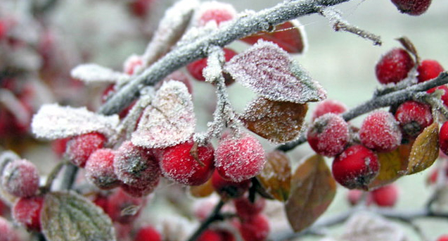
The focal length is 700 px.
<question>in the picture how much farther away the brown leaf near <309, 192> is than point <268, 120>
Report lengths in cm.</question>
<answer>3.0 centimetres</answer>
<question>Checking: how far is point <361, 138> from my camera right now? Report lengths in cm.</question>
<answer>13.2 centimetres</answer>
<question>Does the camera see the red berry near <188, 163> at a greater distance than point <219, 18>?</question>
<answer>No</answer>
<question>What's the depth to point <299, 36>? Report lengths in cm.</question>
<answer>14.3 centimetres</answer>
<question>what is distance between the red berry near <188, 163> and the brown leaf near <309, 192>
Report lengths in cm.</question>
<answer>4.3 centimetres</answer>
